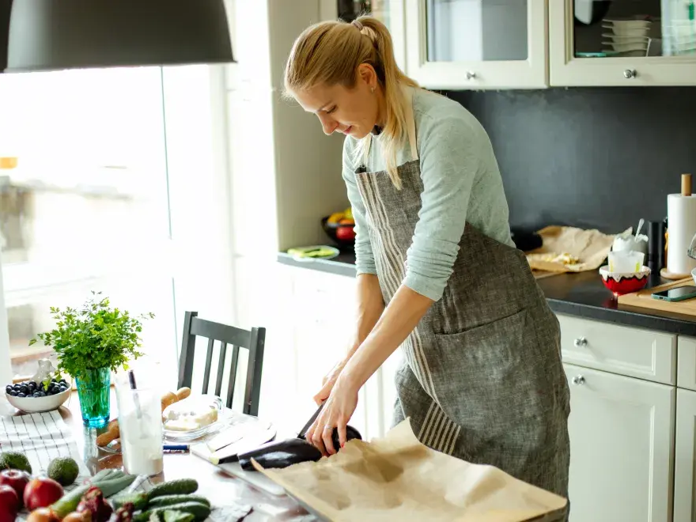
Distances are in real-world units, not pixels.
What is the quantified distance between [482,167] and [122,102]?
209 centimetres

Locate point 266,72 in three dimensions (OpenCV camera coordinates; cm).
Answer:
(-29, -69, 330)

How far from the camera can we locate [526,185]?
3.20 meters

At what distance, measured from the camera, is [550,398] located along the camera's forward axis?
6.16 feet

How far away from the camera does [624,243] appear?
9.14 ft

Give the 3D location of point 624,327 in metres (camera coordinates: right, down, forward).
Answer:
(0.72, 0.17, 2.38)

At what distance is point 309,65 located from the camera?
1.73 metres

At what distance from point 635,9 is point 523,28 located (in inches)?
13.2

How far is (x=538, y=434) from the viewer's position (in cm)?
185

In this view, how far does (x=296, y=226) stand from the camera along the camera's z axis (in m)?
3.41

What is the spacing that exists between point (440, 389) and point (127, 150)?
2010 mm

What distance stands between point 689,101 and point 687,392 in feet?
3.06

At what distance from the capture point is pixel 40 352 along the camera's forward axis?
10.6 feet

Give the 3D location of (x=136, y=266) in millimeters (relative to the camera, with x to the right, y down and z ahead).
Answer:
(-824, 20, 3534)

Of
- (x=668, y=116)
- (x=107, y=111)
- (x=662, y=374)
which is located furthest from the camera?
(x=107, y=111)

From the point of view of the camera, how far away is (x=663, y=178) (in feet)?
9.28

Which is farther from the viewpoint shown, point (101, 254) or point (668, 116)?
point (101, 254)

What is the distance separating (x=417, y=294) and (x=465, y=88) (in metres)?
1.39

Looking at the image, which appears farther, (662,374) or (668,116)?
(668,116)

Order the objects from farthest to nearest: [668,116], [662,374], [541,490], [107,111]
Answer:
1. [107,111]
2. [668,116]
3. [662,374]
4. [541,490]

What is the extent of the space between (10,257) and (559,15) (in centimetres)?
199

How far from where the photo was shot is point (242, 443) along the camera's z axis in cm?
177

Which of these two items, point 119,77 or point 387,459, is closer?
point 387,459
